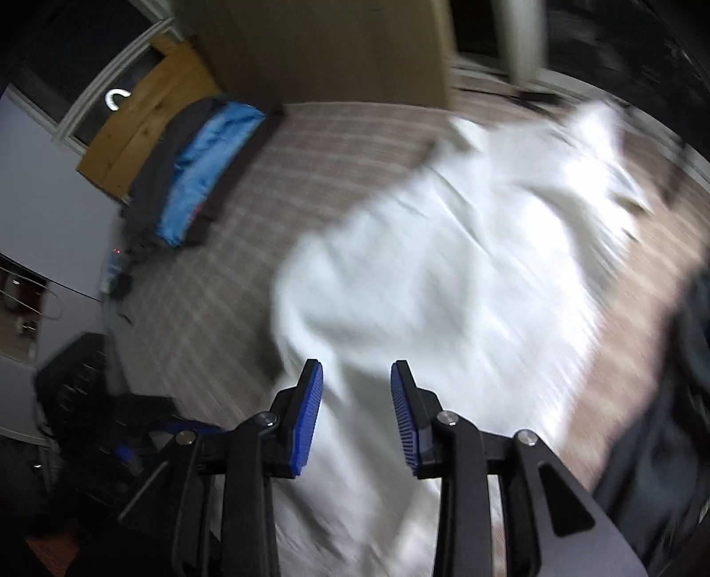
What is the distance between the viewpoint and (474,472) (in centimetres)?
5.0

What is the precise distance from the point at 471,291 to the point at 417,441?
0.106 meters

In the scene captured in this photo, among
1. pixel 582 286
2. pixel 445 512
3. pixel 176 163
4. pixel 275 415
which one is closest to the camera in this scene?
pixel 445 512

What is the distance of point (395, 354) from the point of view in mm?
156

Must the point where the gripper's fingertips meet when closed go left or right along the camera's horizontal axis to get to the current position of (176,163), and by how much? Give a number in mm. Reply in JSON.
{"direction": "left", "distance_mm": 250}

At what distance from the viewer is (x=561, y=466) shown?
0.045m

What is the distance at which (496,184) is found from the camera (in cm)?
16.9

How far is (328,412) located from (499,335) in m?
0.114

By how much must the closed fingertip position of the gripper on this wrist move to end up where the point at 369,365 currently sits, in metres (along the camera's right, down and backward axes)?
(0.007, 0.004, -0.030)

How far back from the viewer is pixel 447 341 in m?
0.148

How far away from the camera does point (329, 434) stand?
0.512 ft

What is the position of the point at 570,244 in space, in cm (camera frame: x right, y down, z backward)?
(14.4, -3.5, -13.9)

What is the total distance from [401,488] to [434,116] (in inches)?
12.49

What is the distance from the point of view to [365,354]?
0.529 ft

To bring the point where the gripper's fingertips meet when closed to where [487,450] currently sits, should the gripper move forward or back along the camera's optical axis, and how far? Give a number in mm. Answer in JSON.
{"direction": "back", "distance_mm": 67}

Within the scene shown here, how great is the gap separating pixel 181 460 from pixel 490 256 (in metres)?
0.180

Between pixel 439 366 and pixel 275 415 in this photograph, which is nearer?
pixel 275 415

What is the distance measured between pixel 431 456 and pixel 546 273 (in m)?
0.141

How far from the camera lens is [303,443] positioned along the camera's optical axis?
71 millimetres

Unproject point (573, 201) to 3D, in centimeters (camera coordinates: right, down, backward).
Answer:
(15.3, -6.7, -13.7)

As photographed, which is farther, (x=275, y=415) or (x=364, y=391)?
(x=364, y=391)

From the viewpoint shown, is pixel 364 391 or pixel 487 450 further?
pixel 364 391

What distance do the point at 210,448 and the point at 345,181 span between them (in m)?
0.242

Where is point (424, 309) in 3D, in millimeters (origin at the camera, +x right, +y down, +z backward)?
(40, 7, -156)

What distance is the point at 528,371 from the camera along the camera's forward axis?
13.3cm

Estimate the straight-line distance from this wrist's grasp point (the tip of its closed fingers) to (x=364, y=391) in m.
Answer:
0.035

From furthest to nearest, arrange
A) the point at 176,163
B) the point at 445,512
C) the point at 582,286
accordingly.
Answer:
the point at 176,163
the point at 582,286
the point at 445,512
